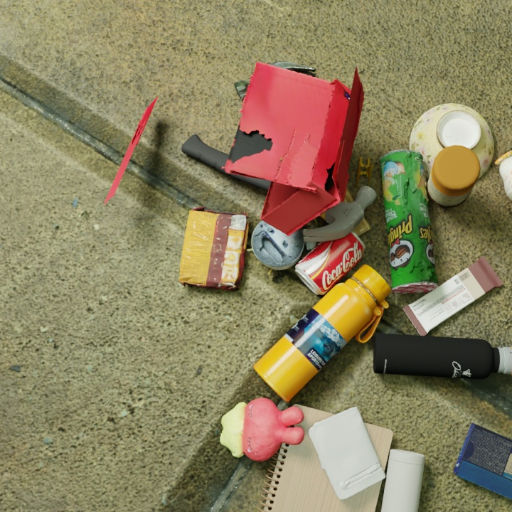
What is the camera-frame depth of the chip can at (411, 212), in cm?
103.1
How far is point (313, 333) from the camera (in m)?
0.959
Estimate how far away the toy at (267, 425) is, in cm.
96.5
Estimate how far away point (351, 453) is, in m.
0.943
